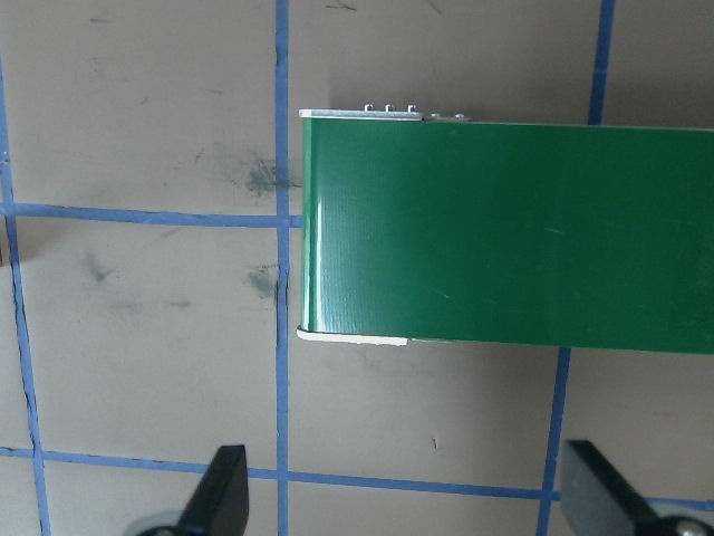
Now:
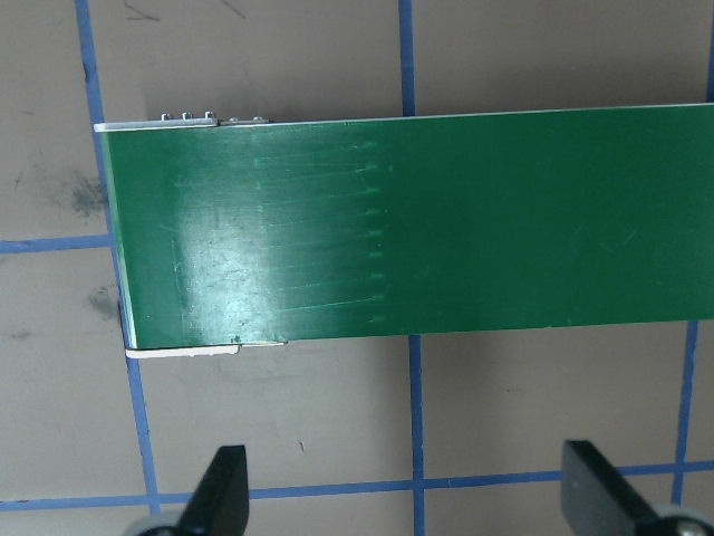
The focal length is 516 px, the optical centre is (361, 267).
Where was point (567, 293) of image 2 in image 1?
out of view
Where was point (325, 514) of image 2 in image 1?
[447, 512]
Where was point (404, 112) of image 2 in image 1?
[590, 119]
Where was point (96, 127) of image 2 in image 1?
[301, 113]
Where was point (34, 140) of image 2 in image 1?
[218, 118]
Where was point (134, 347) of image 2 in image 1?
[305, 329]
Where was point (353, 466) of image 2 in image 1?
[482, 469]
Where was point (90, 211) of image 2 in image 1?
[263, 192]
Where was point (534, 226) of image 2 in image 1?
out of view
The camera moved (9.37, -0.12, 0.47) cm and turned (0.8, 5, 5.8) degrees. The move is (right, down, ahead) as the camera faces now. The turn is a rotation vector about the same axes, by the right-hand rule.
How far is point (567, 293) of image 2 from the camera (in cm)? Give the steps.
In image 1: out of view, so can't triangulate
Depth by eye ≈ 36.3 cm
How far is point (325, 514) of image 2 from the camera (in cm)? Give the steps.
In image 1: (447, 512)
Lens distortion: small
Corrected for the turn = (447, 512) rotated by (-0.8, -5, -5.8) degrees = (426, 510)
Disparity in x = 426 − 325 = 101 px
Pixels from centre = 426 − 361 = 65 px
Depth = (focal length × move right − pixels from centre × move ahead) / disparity = (516 × 9.37 − 65 × 0.47) / 101 = (4834.92 − 30.55) / 101 = 4804.37 / 101 = 47.6 cm
